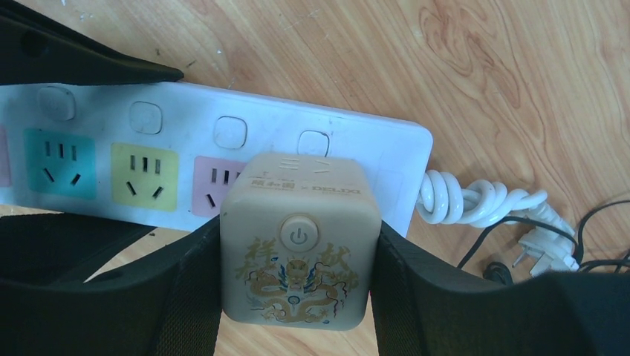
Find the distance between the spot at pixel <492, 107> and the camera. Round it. Looks like 19 cm.
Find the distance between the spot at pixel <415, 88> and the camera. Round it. Looks like 19 cm.
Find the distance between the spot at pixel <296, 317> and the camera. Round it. Looks like 12 cm.
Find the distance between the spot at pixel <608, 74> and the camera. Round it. Looks like 19 cm.
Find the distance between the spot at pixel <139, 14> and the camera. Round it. Looks like 17 cm.
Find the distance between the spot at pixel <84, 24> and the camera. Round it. Looks like 17 cm.
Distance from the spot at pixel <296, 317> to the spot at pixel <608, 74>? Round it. Looks like 22 cm.
